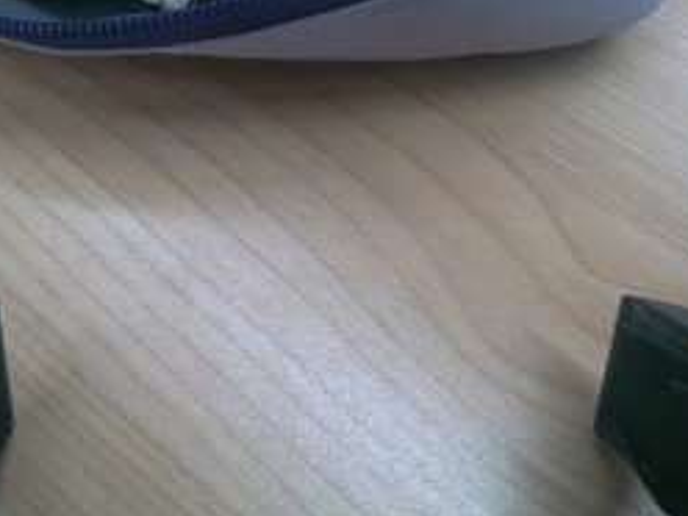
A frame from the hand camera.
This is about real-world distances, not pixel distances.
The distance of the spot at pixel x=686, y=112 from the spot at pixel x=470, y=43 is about 5 cm.
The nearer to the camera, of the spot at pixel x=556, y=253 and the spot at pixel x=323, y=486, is the spot at pixel x=323, y=486.
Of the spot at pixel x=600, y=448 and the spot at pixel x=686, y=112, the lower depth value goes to the spot at pixel x=600, y=448.
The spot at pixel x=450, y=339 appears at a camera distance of 11 cm.
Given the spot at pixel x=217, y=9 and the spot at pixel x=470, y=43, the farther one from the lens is the spot at pixel x=470, y=43.
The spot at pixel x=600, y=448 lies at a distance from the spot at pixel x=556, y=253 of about 3 cm.
